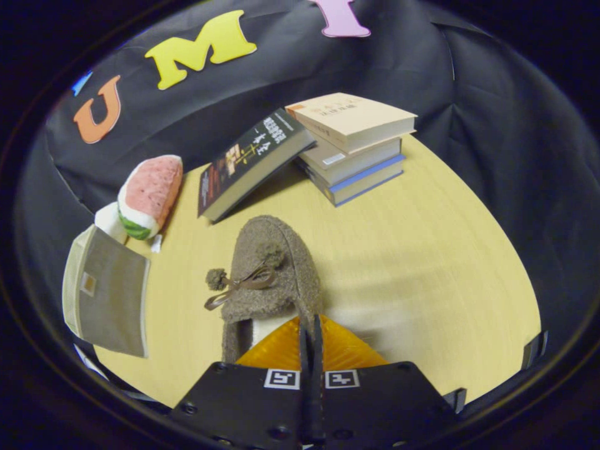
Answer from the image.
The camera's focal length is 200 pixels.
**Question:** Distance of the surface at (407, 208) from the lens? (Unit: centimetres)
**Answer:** 29.4 cm or so.

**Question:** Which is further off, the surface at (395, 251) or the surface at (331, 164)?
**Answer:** the surface at (331, 164)

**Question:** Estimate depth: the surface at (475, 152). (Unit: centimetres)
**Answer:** Its depth is about 48.6 cm.

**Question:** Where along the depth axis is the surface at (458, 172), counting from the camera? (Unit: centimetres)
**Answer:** Around 62.7 cm.

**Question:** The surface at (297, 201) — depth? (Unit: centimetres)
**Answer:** It's about 37.8 cm away.

